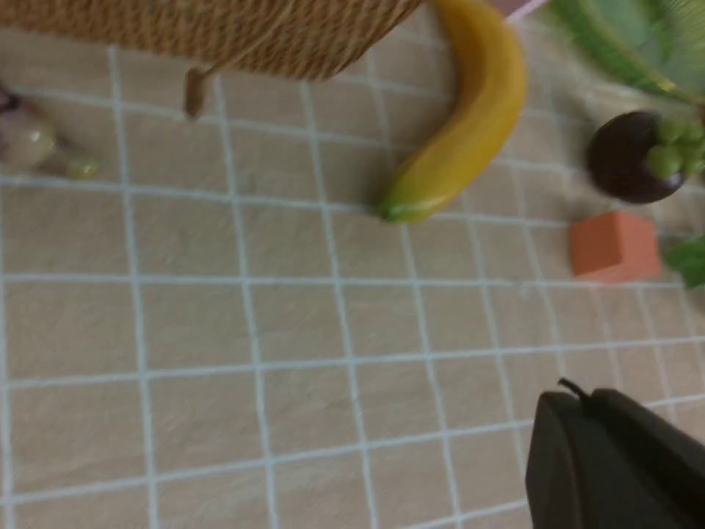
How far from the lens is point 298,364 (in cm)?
30.2

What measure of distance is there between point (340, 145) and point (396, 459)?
6.55 inches

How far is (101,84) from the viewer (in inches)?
11.45

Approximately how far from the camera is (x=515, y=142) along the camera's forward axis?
457 millimetres

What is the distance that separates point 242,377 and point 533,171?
0.268 m

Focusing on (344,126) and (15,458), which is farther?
(344,126)

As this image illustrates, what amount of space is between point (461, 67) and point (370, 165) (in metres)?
0.103

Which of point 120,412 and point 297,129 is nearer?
point 120,412

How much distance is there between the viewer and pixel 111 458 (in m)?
0.243

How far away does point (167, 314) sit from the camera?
0.273 m

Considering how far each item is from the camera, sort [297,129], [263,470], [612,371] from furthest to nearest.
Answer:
1. [612,371]
2. [297,129]
3. [263,470]

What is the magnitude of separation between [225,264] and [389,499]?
132mm

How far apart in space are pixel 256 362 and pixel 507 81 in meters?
0.221

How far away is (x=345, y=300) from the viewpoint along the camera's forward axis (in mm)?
329

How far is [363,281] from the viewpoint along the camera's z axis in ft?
1.115

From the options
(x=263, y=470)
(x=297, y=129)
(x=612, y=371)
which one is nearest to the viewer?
(x=263, y=470)

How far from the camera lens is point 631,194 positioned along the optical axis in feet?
1.456

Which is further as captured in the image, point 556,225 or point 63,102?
point 556,225

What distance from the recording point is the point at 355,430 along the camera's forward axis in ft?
1.009

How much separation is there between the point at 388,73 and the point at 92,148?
0.195 meters

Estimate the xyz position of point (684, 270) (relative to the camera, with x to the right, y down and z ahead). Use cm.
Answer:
(24.2, 0.4, 49.9)

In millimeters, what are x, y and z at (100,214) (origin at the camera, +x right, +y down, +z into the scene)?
(-104, -21, 271)

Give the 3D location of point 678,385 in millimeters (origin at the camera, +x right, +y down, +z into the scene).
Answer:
(225, 84, 471)
